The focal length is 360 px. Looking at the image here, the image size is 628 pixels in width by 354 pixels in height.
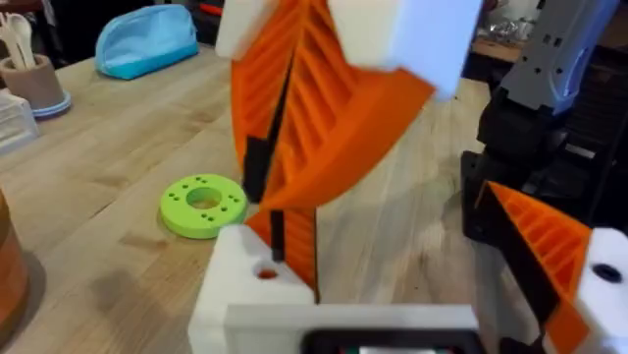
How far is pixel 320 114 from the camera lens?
0.119 m

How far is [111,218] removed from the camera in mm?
370

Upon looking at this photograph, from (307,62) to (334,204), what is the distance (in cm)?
32.1

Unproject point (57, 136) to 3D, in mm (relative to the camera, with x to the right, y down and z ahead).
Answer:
(-334, -58, 470)

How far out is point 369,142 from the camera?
0.112 m

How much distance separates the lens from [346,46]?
0.101m

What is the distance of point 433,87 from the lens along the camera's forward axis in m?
0.104

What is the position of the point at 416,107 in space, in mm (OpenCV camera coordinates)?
(32, -22, 108)

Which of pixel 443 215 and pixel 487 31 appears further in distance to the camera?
pixel 487 31

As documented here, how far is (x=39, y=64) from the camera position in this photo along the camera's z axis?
0.480m

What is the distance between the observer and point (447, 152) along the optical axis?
57.6cm

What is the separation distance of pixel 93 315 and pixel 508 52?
150.5cm

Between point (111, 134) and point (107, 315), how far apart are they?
286mm

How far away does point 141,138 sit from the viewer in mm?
492

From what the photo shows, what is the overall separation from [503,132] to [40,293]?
47.8cm

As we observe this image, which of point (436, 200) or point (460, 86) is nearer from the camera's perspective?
point (436, 200)

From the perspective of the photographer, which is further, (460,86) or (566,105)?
(460,86)
